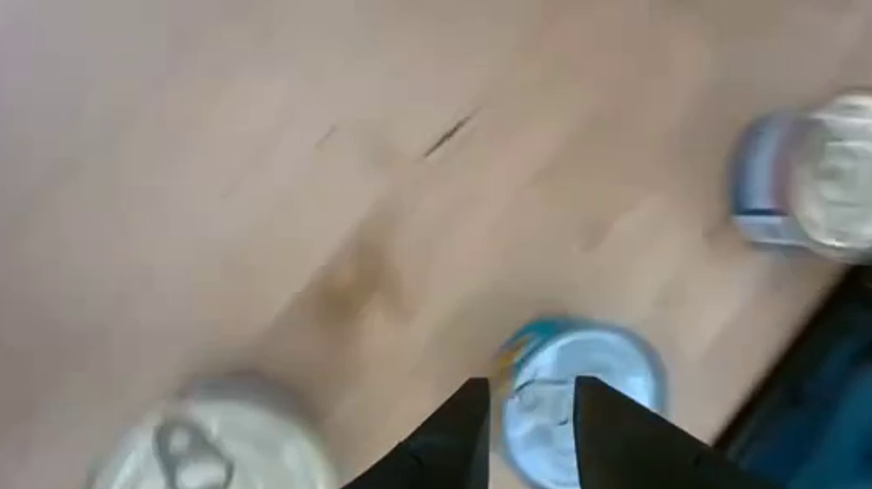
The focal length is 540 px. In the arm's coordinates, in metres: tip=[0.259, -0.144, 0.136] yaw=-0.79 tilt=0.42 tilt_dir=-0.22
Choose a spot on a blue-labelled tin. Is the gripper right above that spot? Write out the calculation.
Blue-labelled tin: at (558, 349)
Spot straight below the gripper: (377, 309)
Gap right in the picture ≈ 0.075 m
Gap up in the picture ≈ -0.018 m
Picture right, in the arm's axes = (cos(yaw), sin(yaw)) = (cos(-0.79), sin(-0.79)) = (0.704, -0.710)
Picture up, in the arm's axes = (-sin(yaw), cos(yaw)) = (0.710, 0.704)
Move = gap right · picture right + gap up · picture up = 0.075 · (0.704, -0.710) + (-0.018) · (0.710, 0.704) = (0.040, -0.066) m
Target = tip + move = (0.259, -0.144) + (0.040, -0.066) = (0.299, -0.210) m
Distance to move = √(0.040² + (-0.066)²) = 0.077 m
Lined up (within 0.02 m)? 0.077 ≥ 0.02, so no
